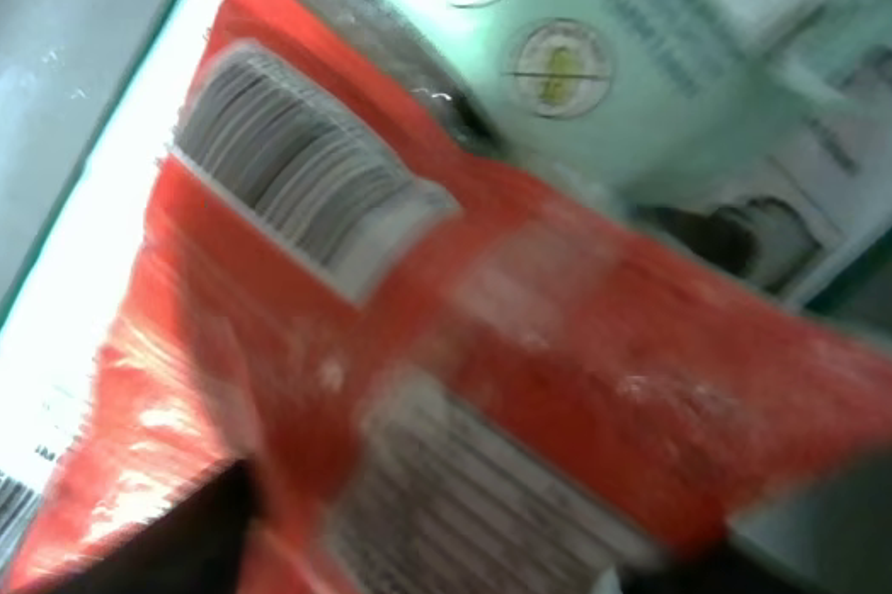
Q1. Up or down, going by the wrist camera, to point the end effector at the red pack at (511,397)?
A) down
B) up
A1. B

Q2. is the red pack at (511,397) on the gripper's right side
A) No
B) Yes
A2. B

